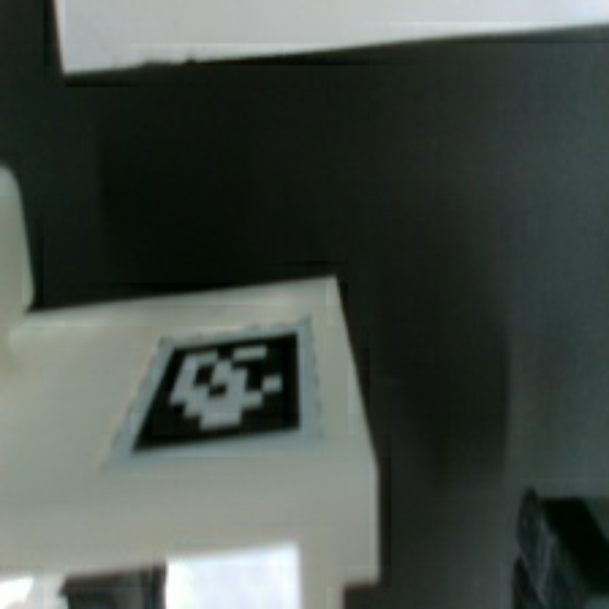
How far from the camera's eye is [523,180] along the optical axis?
8.5cm

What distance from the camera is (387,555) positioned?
98 mm

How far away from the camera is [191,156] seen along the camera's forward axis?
0.266 ft

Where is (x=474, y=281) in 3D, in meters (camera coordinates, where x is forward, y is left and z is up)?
(0.088, -0.034, 0.002)

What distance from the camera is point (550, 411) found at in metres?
0.094

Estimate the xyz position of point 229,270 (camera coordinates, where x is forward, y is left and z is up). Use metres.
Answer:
(0.085, 0.016, 0.003)

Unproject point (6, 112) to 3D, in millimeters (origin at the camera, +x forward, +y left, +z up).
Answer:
(78, 55, 19)

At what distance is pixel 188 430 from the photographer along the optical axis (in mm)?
43

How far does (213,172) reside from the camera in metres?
0.082

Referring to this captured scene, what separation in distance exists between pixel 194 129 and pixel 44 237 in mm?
31

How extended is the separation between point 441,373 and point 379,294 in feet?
0.056

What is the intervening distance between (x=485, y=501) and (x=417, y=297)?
32 millimetres

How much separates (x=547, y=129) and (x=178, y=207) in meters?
0.072

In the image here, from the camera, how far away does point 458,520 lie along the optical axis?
9.7cm

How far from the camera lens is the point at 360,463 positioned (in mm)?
37

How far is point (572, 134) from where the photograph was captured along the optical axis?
0.085m

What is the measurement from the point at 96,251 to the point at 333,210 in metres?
0.046

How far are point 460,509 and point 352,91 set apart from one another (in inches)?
2.26
